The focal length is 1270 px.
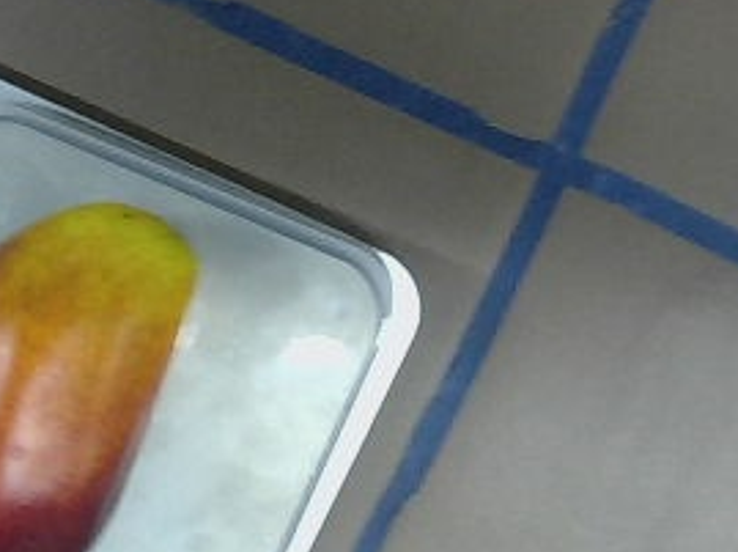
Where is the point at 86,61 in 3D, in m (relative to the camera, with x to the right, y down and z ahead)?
(-0.090, -0.068, 0.405)

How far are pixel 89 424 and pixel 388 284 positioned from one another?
9.9 centimetres

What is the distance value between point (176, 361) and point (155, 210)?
1.78 inches

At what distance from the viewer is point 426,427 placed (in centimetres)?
42.0

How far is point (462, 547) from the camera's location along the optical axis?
0.424 meters

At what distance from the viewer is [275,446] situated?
15.06 inches

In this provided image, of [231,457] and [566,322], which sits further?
[566,322]

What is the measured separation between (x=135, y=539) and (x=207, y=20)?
0.163m

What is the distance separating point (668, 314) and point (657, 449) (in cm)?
4.5

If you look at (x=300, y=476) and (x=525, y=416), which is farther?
(x=525, y=416)

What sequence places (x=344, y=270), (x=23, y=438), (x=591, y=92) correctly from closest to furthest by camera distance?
1. (x=23, y=438)
2. (x=344, y=270)
3. (x=591, y=92)

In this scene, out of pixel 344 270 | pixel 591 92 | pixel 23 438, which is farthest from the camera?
pixel 591 92

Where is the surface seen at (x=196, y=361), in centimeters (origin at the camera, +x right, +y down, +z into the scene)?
(-5.2, 2.5, 37.9)

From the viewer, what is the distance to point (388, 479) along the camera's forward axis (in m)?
0.421

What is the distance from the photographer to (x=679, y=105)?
0.410 meters

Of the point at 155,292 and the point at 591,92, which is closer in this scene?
the point at 155,292

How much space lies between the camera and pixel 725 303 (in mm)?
417

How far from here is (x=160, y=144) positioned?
0.409 m

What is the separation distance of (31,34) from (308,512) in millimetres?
173

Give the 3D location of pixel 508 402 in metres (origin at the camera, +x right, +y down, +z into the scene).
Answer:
(0.046, 0.042, 0.419)

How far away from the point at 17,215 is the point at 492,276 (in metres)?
0.150

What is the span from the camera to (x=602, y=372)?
419 mm

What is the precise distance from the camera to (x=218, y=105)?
0.407m
